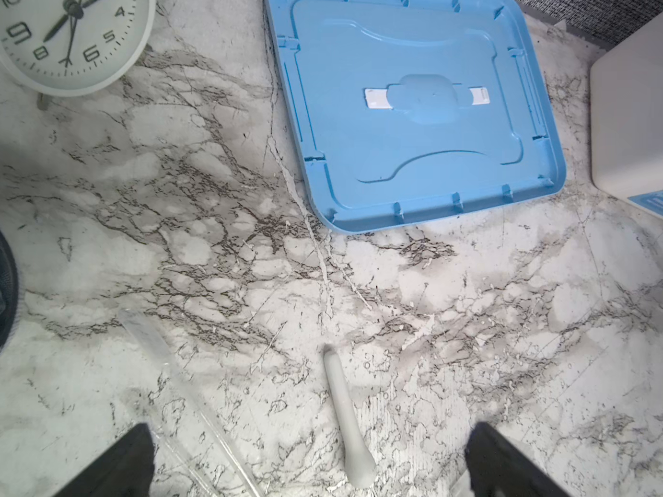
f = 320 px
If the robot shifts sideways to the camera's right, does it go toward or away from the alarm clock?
Away from
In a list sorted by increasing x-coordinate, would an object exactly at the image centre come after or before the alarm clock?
After
